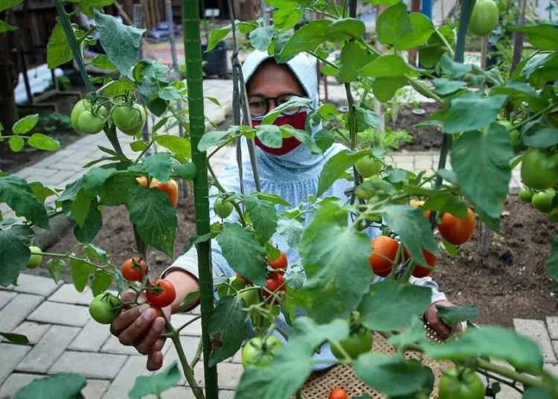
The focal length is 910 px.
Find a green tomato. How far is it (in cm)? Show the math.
Location: (260, 351)
Endpoints: (242, 359), (282, 342)
Apparent size = √((282 − 242)² + (359 − 342)²) = 43 px
True size ≈ 6.2 cm
Depth = focal length × true size ÷ apparent size = 910 × 6.2 ÷ 43 = 131.2 cm
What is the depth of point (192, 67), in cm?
143.0
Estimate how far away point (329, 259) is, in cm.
123.8
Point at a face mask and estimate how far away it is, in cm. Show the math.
Location: (288, 141)
Endpoints: (263, 150), (307, 112)
Apparent size = √((307 − 263)² + (150 − 112)²) = 58 px
True size ≈ 13.4 cm
Depth = focal length × true size ÷ apparent size = 910 × 13.4 ÷ 58 = 210.2 cm
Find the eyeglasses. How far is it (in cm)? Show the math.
Location: (264, 104)
Endpoints: (248, 105), (300, 106)
Apparent size = √((300 − 248)² + (106 − 105)²) = 52 px
True size ≈ 12.0 cm
Depth = focal length × true size ÷ apparent size = 910 × 12.0 ÷ 52 = 210.0 cm
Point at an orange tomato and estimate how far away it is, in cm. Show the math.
Location: (383, 254)
Endpoints: (379, 275), (386, 236)
Apparent size = √((386 − 379)² + (275 − 236)²) = 40 px
True size ≈ 6.1 cm
Depth = focal length × true size ÷ apparent size = 910 × 6.1 ÷ 40 = 138.8 cm
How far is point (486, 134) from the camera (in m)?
1.237
